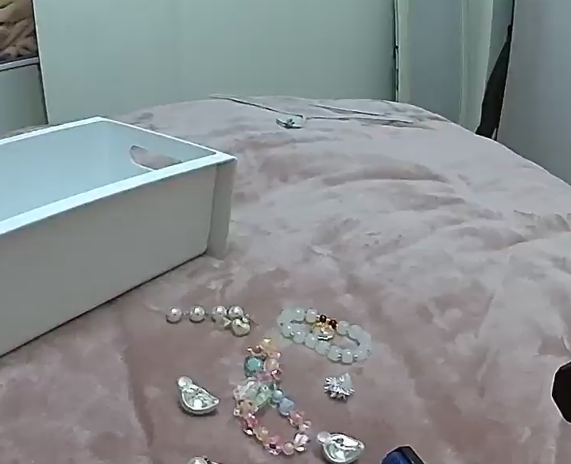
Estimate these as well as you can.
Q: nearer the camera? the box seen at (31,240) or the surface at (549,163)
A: The box seen at (31,240) is closer to the camera.
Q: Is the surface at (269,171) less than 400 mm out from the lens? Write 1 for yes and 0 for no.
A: 0
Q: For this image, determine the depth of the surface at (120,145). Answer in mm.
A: 484 mm, roughly.
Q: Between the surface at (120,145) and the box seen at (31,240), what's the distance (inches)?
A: 9.4 in or so.
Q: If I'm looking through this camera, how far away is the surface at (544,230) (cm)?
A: 53.7 cm or so.
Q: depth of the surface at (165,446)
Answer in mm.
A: Somewhere near 252 mm.
